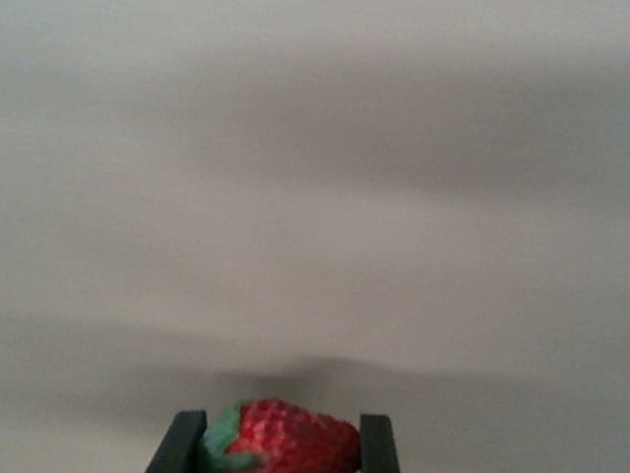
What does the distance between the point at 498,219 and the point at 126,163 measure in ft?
0.31

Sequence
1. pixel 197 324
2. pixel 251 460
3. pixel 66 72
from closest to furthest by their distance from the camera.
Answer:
pixel 251 460
pixel 66 72
pixel 197 324

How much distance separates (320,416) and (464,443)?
0.191 ft

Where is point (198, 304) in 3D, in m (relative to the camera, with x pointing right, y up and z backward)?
(-0.031, -0.018, -0.176)

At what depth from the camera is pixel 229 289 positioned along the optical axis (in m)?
0.17

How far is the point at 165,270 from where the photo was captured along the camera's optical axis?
174mm

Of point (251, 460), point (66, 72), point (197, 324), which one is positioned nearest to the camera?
point (251, 460)

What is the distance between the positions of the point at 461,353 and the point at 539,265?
0.03m

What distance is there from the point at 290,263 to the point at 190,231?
1.06 inches

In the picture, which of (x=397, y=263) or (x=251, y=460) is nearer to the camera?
(x=251, y=460)

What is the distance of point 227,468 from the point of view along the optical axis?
138 mm

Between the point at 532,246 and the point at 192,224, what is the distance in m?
0.09

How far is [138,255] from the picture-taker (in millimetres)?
173

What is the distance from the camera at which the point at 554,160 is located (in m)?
0.16

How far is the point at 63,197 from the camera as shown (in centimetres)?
16.9

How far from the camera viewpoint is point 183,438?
0.15 metres

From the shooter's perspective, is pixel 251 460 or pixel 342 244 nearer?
pixel 251 460

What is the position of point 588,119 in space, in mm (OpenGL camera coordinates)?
(65, 28, -153)

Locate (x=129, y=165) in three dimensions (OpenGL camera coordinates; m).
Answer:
(-0.046, 0.018, -0.165)

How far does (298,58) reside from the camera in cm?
15.3

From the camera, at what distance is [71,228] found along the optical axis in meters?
0.17

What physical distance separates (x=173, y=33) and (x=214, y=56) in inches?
0.43
